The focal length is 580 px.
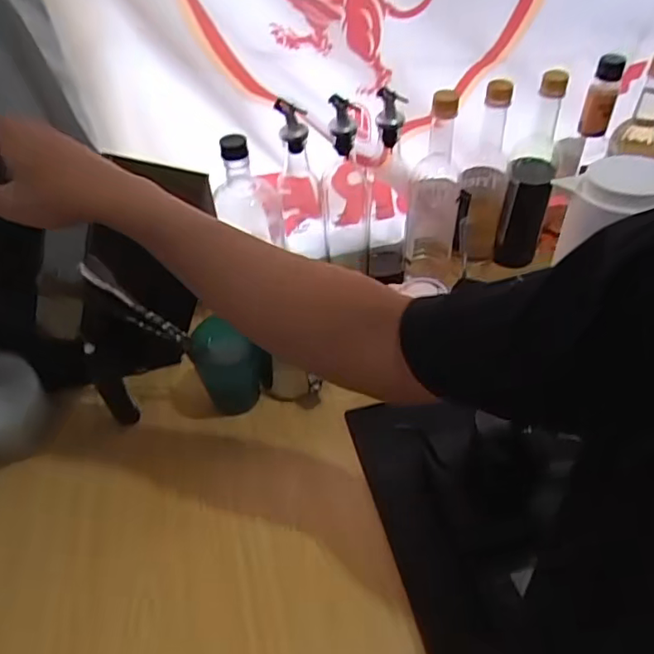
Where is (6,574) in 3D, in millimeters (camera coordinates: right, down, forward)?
(-322, 248, 578)

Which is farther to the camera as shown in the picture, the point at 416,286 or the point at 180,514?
the point at 416,286

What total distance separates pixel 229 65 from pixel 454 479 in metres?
0.482

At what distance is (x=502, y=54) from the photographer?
653mm

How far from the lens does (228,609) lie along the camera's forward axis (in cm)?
57.9

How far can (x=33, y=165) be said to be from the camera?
0.413 meters

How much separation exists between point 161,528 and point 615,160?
0.613 meters

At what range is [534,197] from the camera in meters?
0.789

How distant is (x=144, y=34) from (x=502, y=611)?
639 mm

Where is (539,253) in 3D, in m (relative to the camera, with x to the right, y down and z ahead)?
(0.320, -0.111, 0.868)

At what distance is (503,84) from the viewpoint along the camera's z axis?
0.693 m

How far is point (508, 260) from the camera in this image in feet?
2.821

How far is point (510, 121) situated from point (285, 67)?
0.928 feet

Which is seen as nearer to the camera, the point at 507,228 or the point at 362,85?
the point at 362,85

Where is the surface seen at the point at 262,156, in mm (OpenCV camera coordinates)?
(-80, -210, 710)

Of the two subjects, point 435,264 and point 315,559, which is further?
point 435,264

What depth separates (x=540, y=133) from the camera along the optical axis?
745 millimetres

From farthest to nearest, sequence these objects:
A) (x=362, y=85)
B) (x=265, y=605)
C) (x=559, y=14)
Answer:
(x=362, y=85) > (x=559, y=14) > (x=265, y=605)

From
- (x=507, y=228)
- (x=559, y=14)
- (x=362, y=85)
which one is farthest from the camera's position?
(x=507, y=228)

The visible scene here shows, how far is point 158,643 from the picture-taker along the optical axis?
0.576 metres

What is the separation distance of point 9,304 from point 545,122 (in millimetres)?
678

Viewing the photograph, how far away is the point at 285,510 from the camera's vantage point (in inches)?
24.38

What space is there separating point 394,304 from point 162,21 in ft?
1.193
